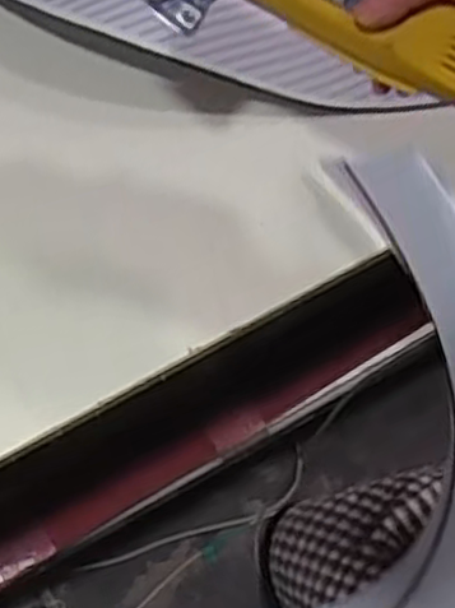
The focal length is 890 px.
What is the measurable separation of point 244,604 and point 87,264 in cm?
73.0

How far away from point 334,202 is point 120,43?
207 mm

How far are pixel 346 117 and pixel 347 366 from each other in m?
0.40

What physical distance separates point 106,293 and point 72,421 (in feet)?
0.34

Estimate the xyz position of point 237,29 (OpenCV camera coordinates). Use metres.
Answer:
(0.007, -0.207, 0.719)

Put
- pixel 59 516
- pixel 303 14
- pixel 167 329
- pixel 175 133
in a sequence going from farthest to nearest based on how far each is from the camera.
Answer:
pixel 59 516 → pixel 175 133 → pixel 167 329 → pixel 303 14

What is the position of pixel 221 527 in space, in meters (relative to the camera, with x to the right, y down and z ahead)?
(-0.009, 0.333, 1.296)

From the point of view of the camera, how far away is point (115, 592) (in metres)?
1.26

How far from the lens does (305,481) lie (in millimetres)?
1361

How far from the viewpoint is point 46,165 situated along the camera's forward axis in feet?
2.33

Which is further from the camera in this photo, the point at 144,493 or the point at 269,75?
the point at 144,493

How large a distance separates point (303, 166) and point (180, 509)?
73.4 centimetres

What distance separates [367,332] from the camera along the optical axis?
3.421ft

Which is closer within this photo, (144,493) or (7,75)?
(7,75)

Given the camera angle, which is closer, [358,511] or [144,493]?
[358,511]

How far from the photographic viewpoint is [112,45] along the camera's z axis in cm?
72.9

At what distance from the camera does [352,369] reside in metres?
1.06

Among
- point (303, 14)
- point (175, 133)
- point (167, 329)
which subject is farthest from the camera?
point (175, 133)

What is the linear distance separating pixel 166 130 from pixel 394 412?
0.81 meters

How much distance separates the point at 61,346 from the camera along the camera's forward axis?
25.67 inches

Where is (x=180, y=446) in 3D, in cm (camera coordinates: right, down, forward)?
(-5.3, 16.2, 99.2)

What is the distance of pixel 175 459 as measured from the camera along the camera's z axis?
997 millimetres

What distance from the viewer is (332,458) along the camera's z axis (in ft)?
4.52
